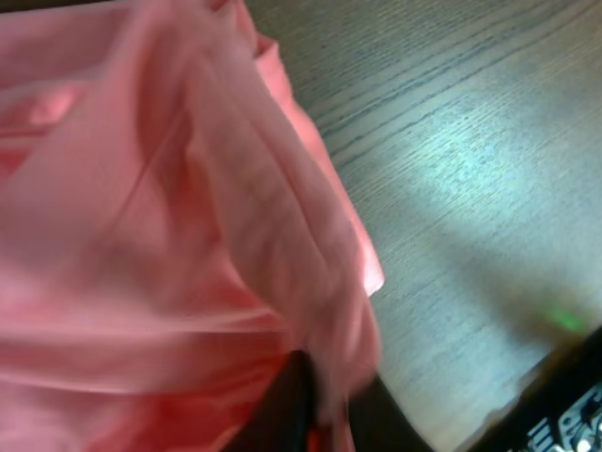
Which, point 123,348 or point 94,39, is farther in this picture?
point 123,348

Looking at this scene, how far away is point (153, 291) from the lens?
0.628ft

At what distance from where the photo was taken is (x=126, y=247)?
0.18 m

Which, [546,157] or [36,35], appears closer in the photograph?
[36,35]

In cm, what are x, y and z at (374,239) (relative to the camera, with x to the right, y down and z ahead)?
(4.5, 0.8, 24.6)

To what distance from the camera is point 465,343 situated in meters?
0.31

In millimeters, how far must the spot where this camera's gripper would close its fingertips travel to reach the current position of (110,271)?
127

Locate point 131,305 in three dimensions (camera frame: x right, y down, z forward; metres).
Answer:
(-0.077, 0.036, 0.190)

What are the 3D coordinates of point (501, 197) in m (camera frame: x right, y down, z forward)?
(0.140, -0.020, 0.275)

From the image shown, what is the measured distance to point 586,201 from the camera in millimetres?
312

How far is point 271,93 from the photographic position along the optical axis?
186mm

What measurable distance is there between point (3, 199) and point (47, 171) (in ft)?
0.06

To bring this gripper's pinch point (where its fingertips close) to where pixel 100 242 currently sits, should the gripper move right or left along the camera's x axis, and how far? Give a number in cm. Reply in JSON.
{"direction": "left", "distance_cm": 9.1}

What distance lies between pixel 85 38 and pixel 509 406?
1.385ft

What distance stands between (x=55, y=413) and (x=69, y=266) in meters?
0.08

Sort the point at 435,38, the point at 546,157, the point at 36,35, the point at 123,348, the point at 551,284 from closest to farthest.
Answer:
the point at 36,35, the point at 123,348, the point at 435,38, the point at 546,157, the point at 551,284

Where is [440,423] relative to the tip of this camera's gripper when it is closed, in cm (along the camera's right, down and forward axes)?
(11.2, 13.3, 24.0)

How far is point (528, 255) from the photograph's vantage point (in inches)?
12.07

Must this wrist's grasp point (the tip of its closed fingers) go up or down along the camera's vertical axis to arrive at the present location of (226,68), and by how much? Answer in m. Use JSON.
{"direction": "up", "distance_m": 0.099}

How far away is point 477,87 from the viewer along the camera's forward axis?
0.778ft

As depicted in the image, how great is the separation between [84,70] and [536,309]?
35.7cm

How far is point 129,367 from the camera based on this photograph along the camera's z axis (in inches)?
7.97

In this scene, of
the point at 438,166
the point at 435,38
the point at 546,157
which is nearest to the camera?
the point at 435,38

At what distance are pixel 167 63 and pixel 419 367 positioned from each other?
0.852ft

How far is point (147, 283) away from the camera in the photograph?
0.19 m

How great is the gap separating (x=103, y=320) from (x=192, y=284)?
0.136 feet

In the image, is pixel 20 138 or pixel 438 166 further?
pixel 438 166
